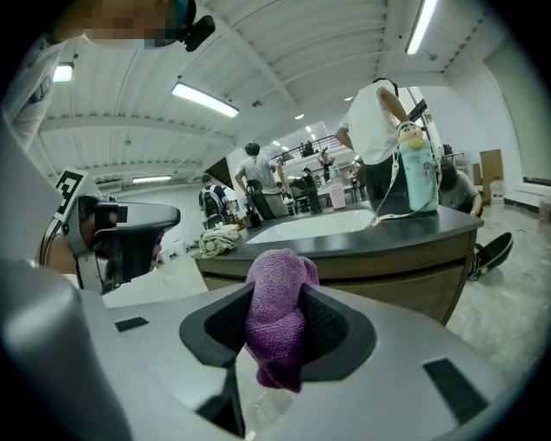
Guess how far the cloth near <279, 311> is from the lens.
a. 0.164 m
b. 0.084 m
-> b
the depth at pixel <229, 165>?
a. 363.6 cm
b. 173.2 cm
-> a
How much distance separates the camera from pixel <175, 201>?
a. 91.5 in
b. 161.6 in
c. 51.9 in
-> b
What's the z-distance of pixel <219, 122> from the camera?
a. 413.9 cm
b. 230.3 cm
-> b
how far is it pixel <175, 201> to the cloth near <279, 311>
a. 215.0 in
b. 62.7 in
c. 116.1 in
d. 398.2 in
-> a
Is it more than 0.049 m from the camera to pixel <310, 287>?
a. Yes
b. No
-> a
